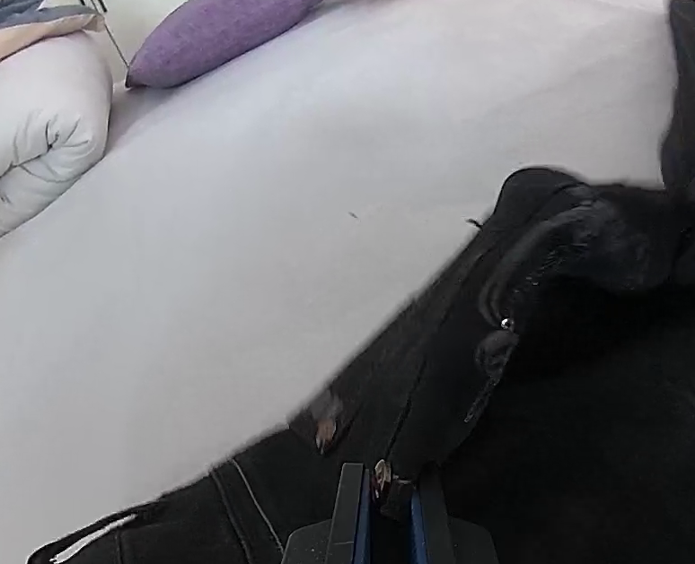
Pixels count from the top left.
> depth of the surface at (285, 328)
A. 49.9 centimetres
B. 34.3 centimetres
B
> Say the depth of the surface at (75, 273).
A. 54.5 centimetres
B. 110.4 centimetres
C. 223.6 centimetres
A
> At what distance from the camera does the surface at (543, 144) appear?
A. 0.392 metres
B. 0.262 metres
A
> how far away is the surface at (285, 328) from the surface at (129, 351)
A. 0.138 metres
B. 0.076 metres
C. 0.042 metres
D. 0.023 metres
A
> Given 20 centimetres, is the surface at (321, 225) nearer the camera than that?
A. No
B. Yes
A
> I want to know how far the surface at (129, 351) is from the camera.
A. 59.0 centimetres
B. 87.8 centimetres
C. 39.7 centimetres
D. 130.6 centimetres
C
